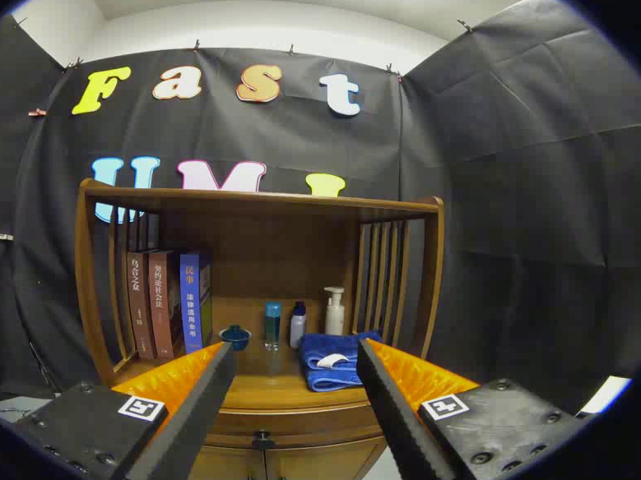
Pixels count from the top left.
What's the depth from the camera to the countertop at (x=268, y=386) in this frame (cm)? Approximately 42.2 centimeters.
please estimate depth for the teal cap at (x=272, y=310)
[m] Approximately 0.574 meters.
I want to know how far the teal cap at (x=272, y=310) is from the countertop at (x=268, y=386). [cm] Approximately 20.2 centimeters.
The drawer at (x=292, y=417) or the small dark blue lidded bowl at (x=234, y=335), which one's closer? The drawer.
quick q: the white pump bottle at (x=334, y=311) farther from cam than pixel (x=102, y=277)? Nope.
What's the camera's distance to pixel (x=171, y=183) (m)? Approximately 0.874 meters.
